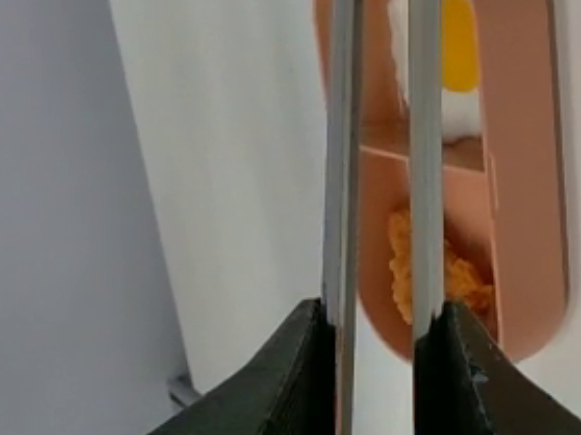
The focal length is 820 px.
1. For this image, is point column 477, row 142 less than 490 mm away from the camera?
yes
2. Please estimate how far point column 86, row 161 lies from point column 280, row 125.
approximately 325 mm
3. How far does point column 86, row 161 lie from the point of view of this shot?
approximately 766 mm
4. Okay, point column 565, row 36 versus point column 203, row 1: which one's closer to the camera?
point column 565, row 36
5. Give me the difference in range between point column 92, row 384 and point column 542, row 180, the first being farther.
approximately 508 mm
